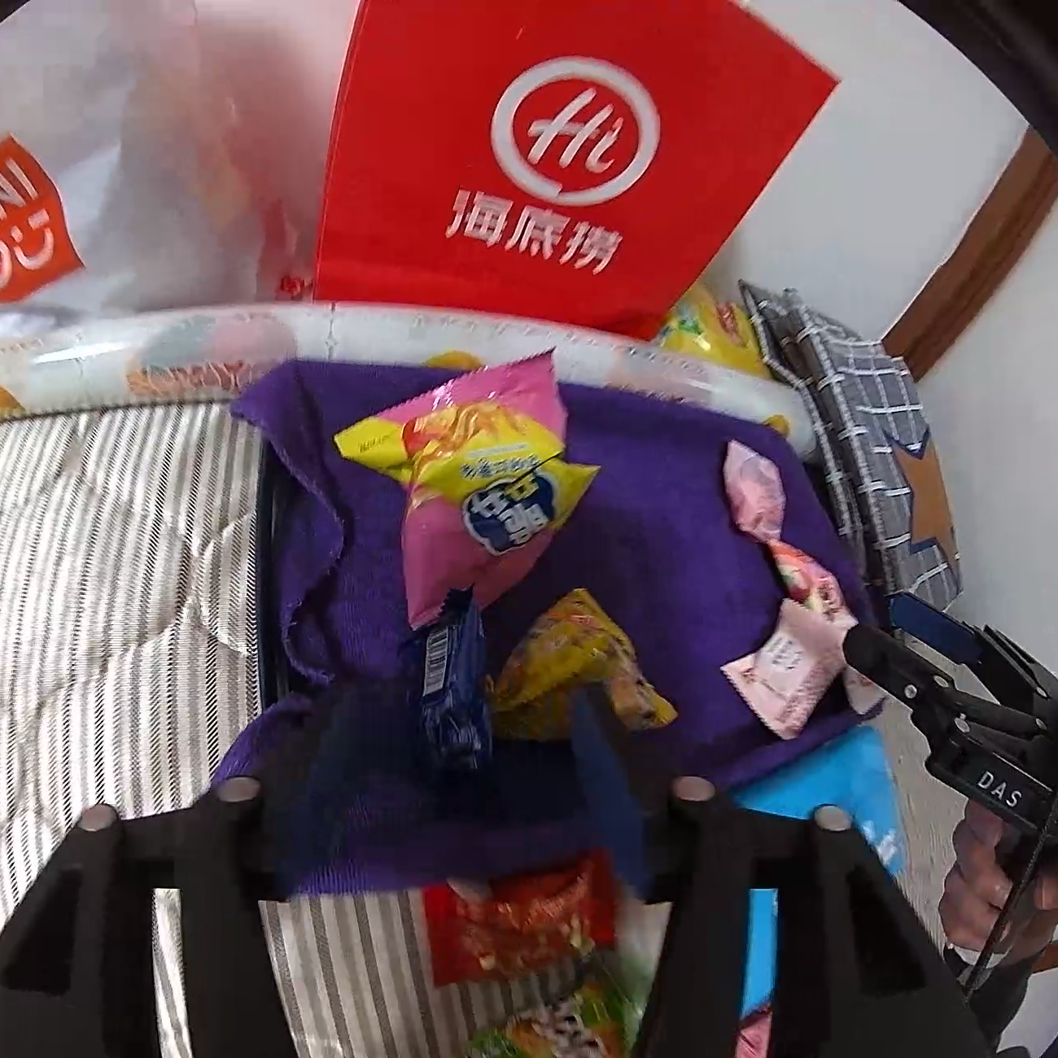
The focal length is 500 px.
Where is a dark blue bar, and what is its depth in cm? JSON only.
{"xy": [453, 692], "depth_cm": 14.1}
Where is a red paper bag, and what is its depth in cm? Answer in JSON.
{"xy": [555, 155], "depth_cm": 18.1}
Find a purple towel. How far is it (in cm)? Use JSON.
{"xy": [669, 522], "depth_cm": 26.3}
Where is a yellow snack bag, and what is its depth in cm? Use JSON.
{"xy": [571, 660], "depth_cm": 16.3}
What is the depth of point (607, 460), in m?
0.270
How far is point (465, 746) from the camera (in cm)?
13.7
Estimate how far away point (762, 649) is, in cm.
22.7
